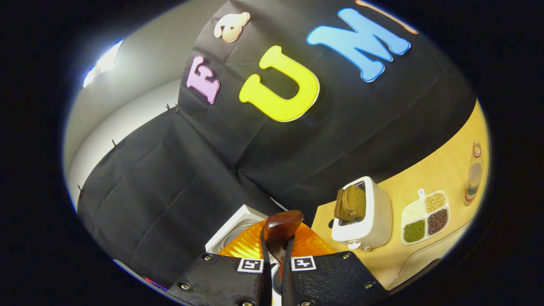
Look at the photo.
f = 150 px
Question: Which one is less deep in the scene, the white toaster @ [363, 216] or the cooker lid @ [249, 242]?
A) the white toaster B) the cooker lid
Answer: B)

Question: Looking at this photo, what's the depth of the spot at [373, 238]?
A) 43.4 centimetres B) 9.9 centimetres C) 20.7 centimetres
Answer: C)

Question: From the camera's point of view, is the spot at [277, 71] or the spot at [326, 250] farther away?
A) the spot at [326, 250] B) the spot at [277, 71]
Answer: B)

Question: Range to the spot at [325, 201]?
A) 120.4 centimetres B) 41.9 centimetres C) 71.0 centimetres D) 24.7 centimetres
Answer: C)

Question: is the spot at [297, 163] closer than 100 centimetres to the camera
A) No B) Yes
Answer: B)

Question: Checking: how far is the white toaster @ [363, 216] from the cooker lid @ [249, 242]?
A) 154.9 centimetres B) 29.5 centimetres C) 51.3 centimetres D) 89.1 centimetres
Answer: B)

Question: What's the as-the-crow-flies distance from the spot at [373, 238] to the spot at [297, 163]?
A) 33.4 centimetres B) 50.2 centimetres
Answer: B)

